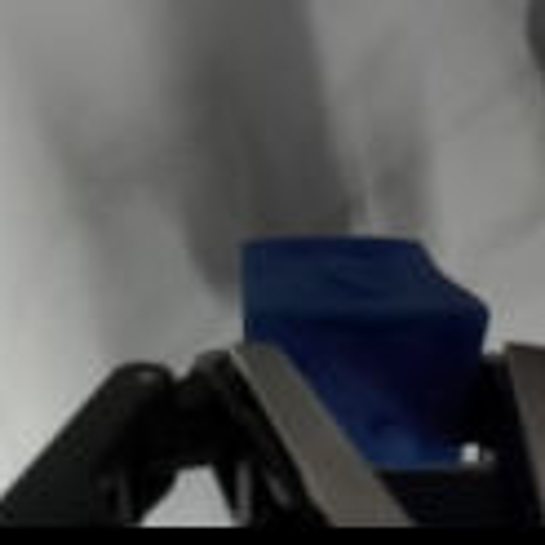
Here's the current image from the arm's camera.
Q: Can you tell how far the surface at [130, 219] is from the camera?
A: 20.9cm.
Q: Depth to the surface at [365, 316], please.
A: 11.9cm.
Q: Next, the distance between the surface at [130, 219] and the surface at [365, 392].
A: 12.5cm.
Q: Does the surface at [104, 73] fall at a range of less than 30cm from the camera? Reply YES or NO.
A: YES.
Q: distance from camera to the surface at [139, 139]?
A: 19.9cm.
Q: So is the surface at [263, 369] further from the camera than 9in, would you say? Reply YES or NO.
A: NO.
